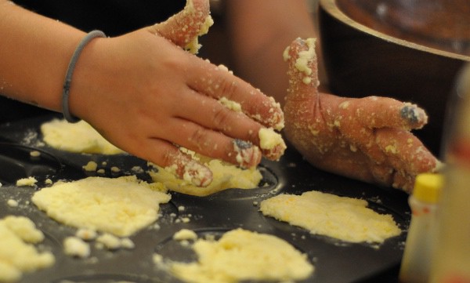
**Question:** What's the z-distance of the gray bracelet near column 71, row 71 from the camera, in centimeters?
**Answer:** Depth: 58.9 cm.

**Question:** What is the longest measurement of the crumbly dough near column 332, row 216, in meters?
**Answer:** close to 0.083 m

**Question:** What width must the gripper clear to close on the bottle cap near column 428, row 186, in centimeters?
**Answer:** Just about 1.8 cm.

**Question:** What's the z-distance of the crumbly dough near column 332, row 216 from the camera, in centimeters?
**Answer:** Roughly 55.5 cm from the viewpoint.

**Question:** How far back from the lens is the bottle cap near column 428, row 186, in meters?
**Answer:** It's 0.487 m away.

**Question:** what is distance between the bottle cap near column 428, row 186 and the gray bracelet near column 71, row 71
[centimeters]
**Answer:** roughly 23.6 cm

